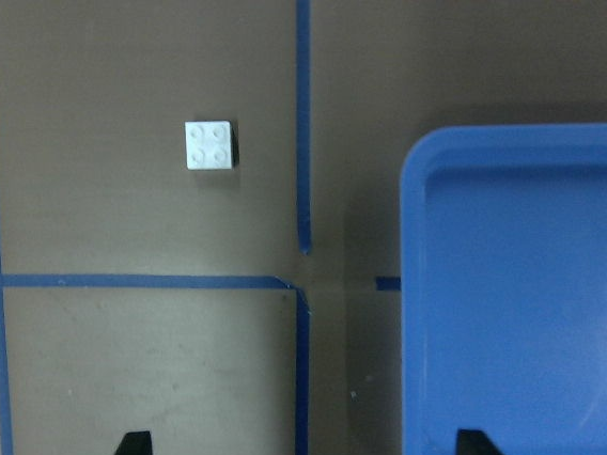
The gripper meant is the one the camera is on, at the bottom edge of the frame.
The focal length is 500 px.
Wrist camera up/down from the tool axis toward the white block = up
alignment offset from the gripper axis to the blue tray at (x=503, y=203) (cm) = 16.3 right; 7.4 up
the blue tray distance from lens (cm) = 37.2
